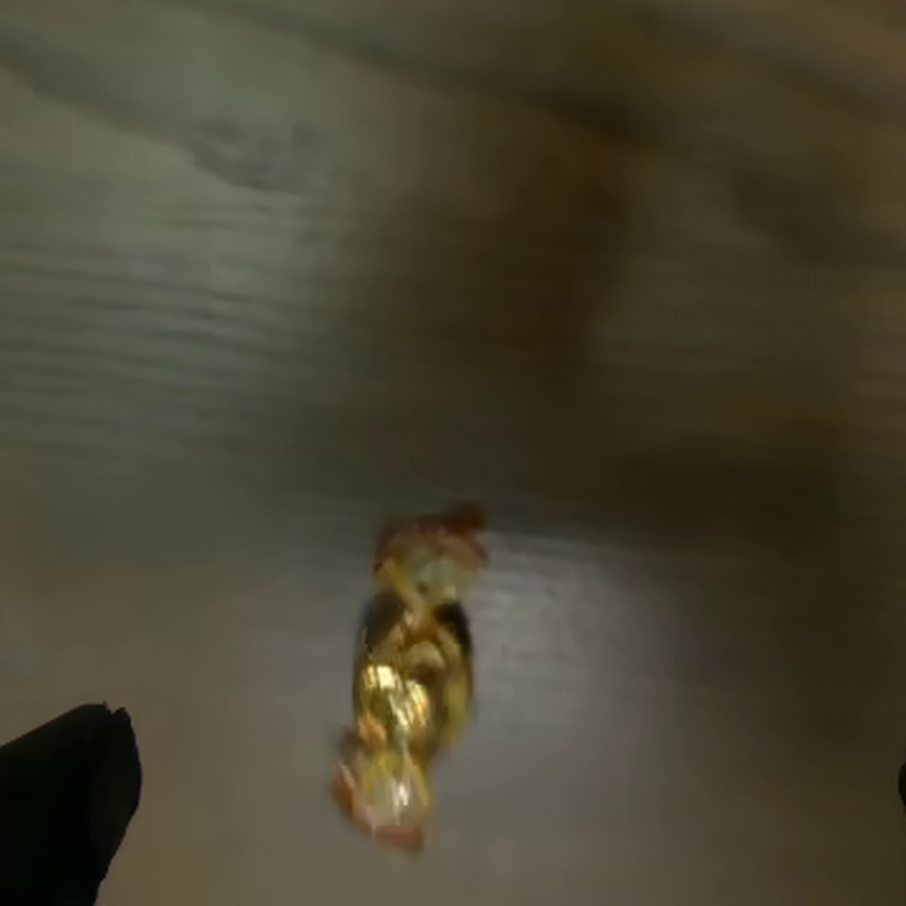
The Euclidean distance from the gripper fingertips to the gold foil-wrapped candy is 4 cm.
